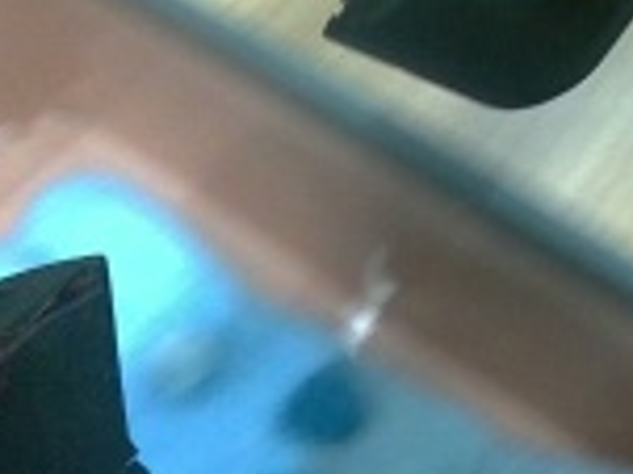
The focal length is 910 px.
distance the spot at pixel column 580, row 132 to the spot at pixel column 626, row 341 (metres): 0.110
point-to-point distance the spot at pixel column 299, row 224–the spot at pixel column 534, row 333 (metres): 0.076
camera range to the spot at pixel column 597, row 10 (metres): 0.082
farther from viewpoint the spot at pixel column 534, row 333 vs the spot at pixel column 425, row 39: spot at pixel column 534, row 333
